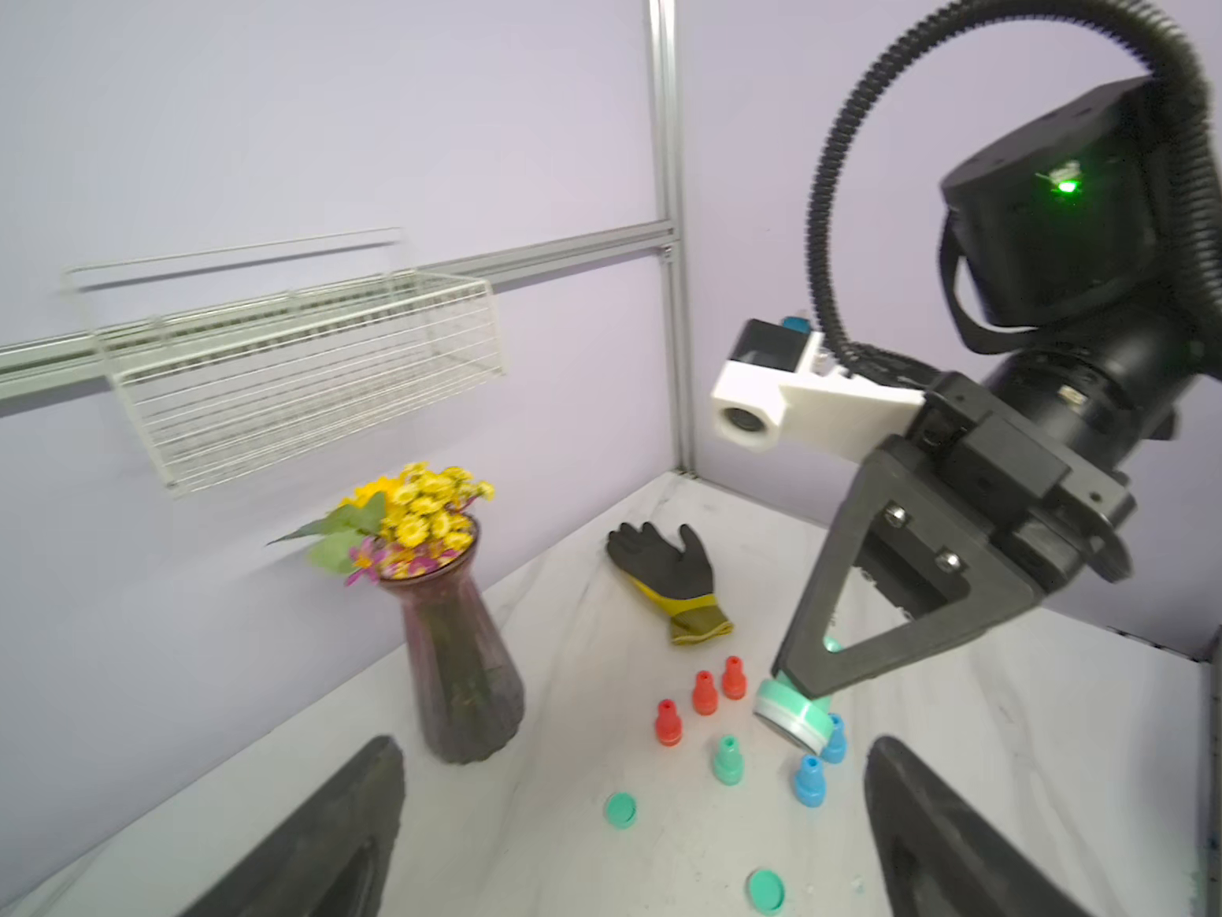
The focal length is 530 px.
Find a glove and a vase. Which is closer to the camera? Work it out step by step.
Glove: pixel (675, 576), depth ~ 70.1 cm
Vase: pixel (471, 694), depth ~ 49.5 cm
Depths: 49.5 < 70.1
Answer: vase
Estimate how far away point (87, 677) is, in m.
0.466
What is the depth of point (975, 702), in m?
0.522
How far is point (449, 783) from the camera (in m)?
0.501
